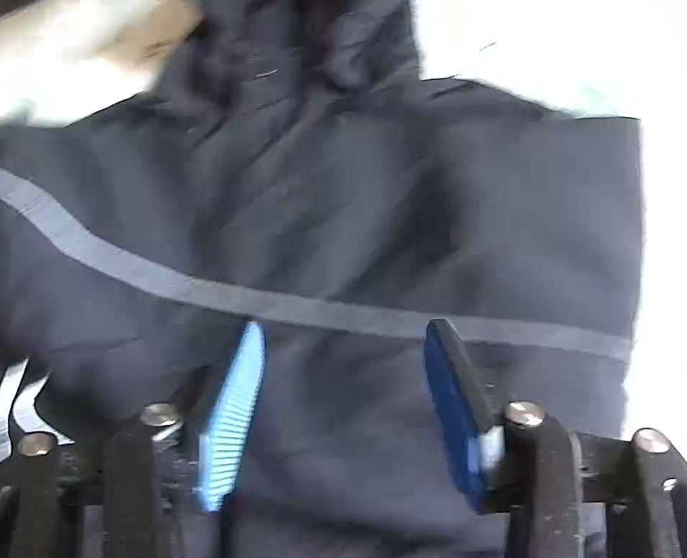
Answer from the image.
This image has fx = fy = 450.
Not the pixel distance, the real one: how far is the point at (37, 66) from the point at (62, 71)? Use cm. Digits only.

8.0

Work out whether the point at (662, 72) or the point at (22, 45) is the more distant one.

point at (22, 45)

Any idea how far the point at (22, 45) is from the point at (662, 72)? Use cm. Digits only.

86.4

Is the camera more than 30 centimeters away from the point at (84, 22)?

yep

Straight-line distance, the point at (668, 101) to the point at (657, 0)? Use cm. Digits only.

17.0

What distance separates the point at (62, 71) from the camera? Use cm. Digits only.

43.6

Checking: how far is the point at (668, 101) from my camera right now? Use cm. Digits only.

27.6

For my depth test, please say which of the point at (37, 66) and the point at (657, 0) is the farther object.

point at (37, 66)

